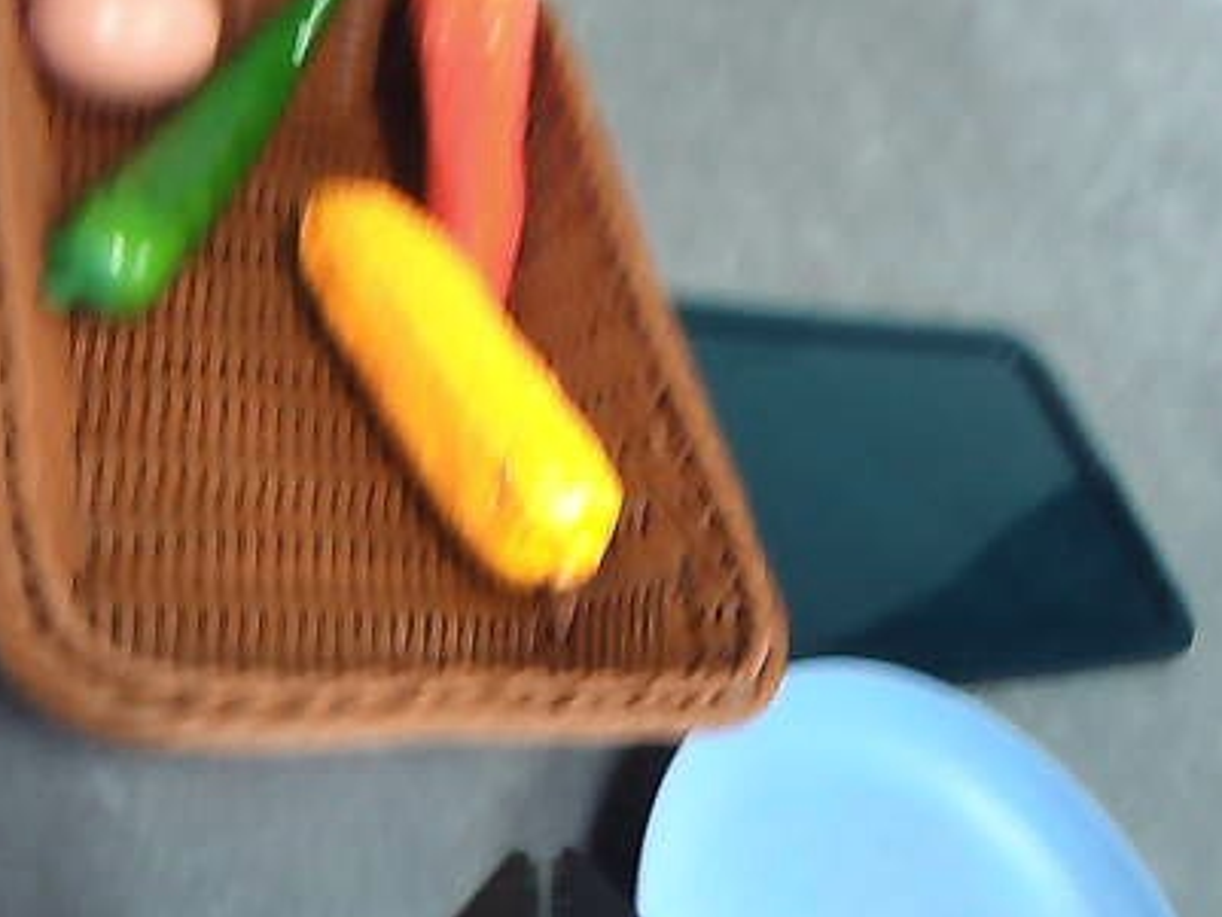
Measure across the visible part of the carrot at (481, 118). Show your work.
Actual size ~ 3.3 cm
Edges: (425, 118), (528, 118)
Apparent size = 528 - 425 = 103 px
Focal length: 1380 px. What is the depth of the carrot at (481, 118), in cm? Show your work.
Distance = focal length * actual size / apparent size = 1380 * 3.3 / 103 = 44.2 cm
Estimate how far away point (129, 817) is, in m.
0.322
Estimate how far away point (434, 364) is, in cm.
37.4
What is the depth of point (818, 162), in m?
0.629
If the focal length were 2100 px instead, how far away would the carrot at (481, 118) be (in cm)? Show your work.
Distance = focal length * actual size / apparent size = 2100 * 3.3 / 103 = 67.3 cm
